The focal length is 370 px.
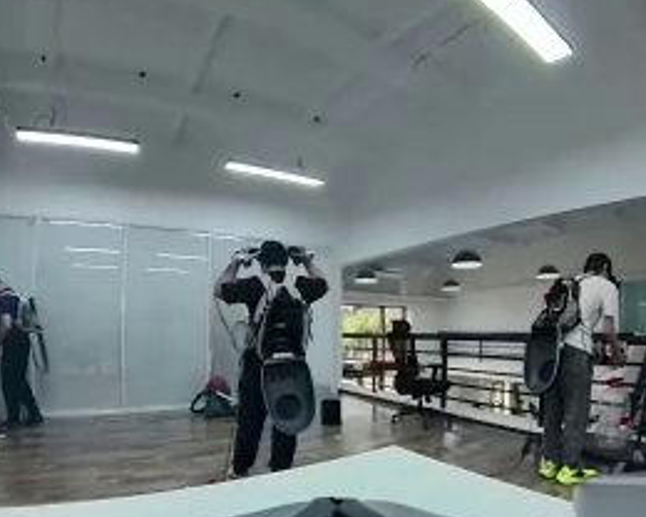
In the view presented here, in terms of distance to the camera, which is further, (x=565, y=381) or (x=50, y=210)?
(x=50, y=210)

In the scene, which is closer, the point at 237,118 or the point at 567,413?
the point at 567,413

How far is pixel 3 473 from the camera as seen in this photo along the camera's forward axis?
1.892 metres

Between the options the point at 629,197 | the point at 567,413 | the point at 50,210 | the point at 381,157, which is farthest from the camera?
the point at 381,157

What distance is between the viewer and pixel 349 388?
574.2 cm

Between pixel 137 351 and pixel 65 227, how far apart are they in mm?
1758

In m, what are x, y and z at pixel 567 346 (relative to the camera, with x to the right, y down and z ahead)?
(1.621, 0.538, 2.160)

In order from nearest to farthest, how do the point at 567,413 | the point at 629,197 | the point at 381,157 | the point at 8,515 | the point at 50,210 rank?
1. the point at 8,515
2. the point at 567,413
3. the point at 629,197
4. the point at 50,210
5. the point at 381,157

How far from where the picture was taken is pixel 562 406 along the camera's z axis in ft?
6.988

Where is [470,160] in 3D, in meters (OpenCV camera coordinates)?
(1.605, -1.110, 3.976)

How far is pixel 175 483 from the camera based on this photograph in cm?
211.2

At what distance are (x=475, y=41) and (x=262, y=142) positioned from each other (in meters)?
2.910

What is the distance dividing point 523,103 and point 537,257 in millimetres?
3277

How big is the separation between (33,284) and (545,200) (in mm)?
5507

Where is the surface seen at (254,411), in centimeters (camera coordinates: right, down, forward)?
(-44.7, 97.5, 225.2)

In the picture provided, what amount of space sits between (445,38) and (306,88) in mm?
1572

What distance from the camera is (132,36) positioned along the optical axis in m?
3.185

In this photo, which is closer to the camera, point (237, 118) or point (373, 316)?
point (237, 118)

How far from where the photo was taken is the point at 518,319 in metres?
5.729

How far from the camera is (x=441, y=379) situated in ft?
12.723

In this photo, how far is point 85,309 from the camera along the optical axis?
13.286 ft

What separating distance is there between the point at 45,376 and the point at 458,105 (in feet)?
18.782

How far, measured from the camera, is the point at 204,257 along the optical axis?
4.906 meters
